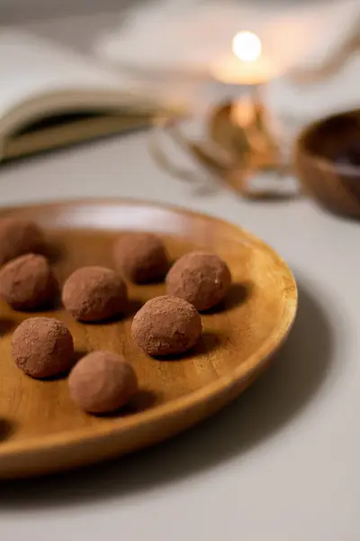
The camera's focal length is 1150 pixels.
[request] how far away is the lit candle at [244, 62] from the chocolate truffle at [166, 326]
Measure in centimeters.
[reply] 38 centimeters.
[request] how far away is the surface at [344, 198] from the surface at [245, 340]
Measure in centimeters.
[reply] 13 centimeters.
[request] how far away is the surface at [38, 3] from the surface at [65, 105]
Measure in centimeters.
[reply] 21 centimeters.
